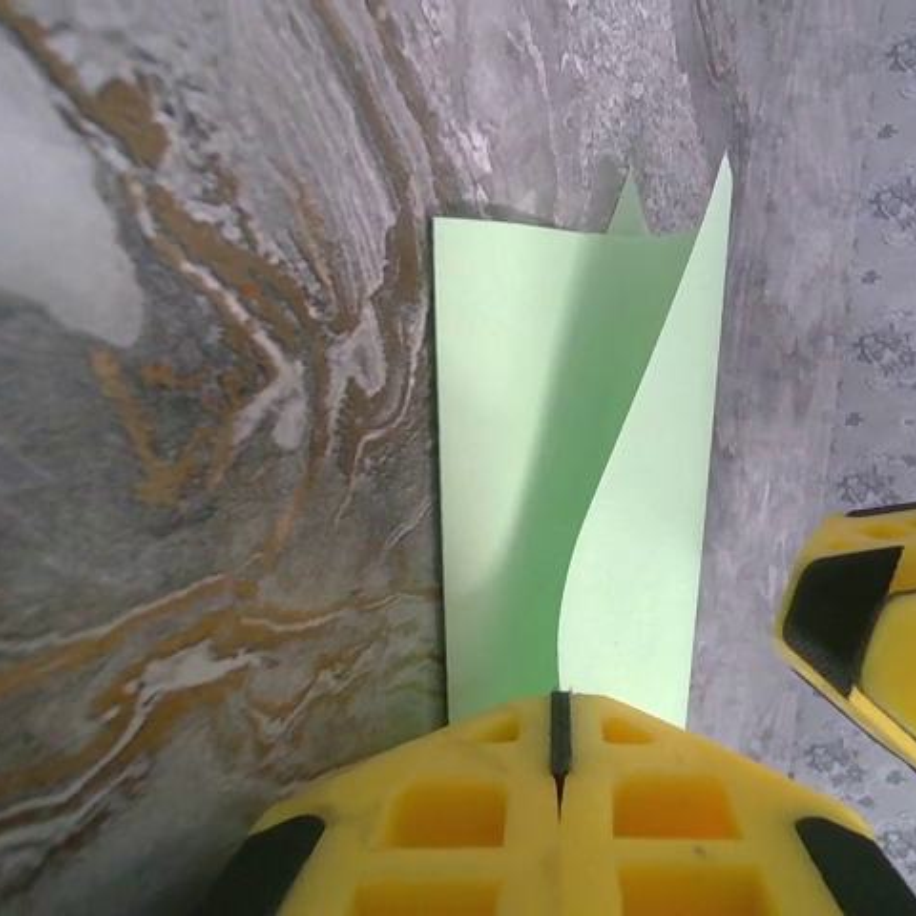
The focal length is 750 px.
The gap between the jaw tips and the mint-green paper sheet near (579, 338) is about 2.2 inches.
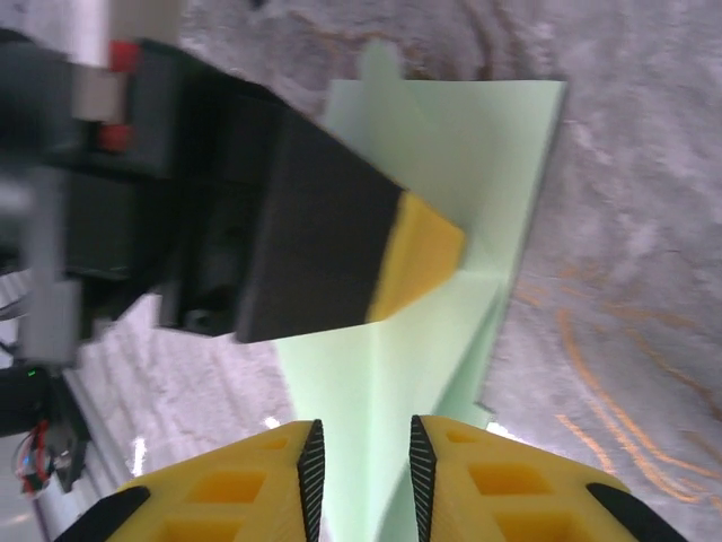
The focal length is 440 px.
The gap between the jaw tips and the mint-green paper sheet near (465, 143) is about 3.8 inches.
